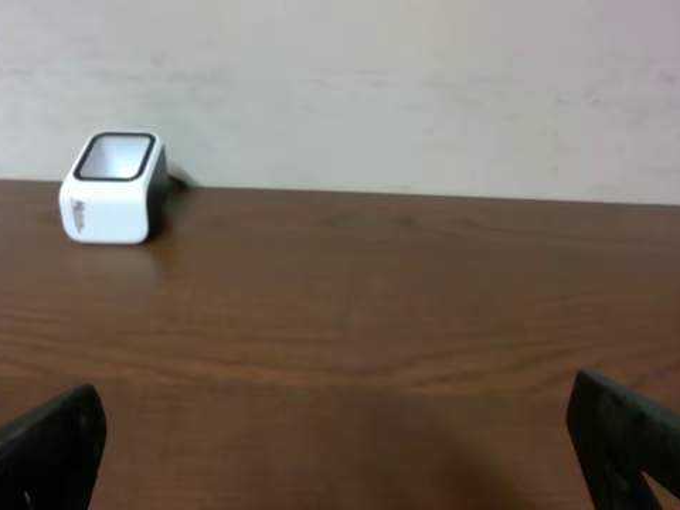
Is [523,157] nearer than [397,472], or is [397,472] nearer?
[397,472]

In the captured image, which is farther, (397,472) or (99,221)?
(99,221)

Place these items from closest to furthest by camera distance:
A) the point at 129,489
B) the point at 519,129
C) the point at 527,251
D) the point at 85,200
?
1. the point at 129,489
2. the point at 85,200
3. the point at 527,251
4. the point at 519,129

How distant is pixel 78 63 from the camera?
0.521m

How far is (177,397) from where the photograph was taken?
30.7 cm

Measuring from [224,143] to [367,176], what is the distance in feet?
0.610

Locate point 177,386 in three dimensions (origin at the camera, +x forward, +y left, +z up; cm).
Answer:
(31.5, 11.3, -9.1)

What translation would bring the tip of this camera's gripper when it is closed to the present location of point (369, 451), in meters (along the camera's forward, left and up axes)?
(0.187, -0.021, -0.086)

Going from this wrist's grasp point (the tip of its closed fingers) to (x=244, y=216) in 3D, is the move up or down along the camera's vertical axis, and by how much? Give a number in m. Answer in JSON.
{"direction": "up", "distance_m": 0.080}

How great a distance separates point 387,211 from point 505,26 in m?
0.243

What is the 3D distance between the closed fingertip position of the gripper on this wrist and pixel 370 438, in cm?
21.3

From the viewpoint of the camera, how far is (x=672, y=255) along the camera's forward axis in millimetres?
514

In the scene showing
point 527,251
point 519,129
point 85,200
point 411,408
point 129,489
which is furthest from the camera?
point 519,129

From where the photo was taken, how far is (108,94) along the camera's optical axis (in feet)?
1.769

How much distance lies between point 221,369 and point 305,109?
1.119 feet

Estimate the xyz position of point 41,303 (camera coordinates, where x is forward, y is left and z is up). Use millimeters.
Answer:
(381, 253, -42)

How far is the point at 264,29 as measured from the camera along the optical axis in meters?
0.506

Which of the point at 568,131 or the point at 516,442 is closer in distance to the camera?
the point at 516,442

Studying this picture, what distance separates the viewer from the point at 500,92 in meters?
0.545

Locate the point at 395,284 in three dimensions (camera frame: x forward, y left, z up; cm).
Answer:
(43.8, -5.3, -2.7)

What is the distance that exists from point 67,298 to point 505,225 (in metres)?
0.469

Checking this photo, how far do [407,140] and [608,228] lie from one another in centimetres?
26.5

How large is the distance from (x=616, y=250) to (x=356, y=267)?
298 millimetres

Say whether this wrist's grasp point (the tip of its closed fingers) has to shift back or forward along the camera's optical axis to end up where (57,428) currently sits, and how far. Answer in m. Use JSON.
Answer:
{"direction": "back", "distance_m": 0.018}

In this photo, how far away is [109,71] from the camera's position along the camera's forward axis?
1.726ft

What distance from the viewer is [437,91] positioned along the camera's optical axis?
54.3 centimetres

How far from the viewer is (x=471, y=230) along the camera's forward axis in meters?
0.539
